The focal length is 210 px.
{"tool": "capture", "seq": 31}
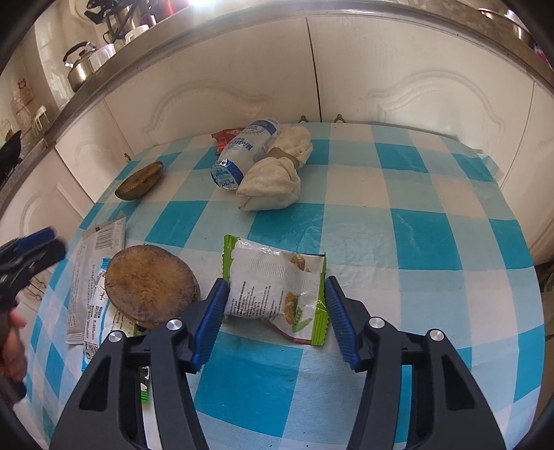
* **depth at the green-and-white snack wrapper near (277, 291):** 12 centimetres
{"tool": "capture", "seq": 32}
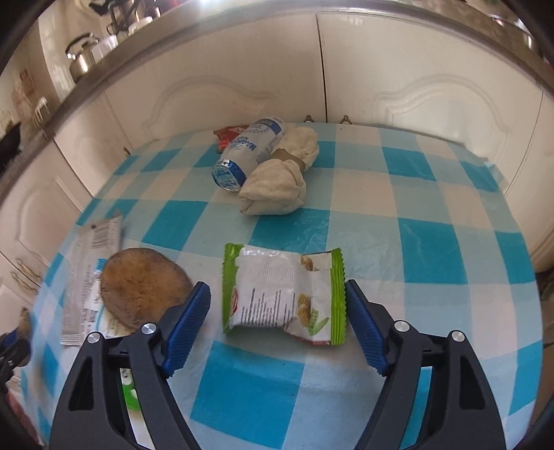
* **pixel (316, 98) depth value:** 25 centimetres
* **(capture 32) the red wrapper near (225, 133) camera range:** 25 centimetres
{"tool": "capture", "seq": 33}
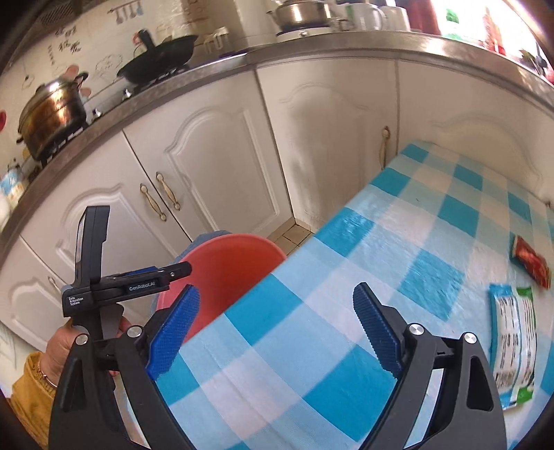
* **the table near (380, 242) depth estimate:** 19 centimetres
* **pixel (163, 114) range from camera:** 42 centimetres
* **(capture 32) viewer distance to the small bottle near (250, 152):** 18 centimetres
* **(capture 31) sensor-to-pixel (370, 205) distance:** 16 centimetres
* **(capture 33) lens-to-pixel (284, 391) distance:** 12 centimetres
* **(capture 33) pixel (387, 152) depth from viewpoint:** 41 centimetres
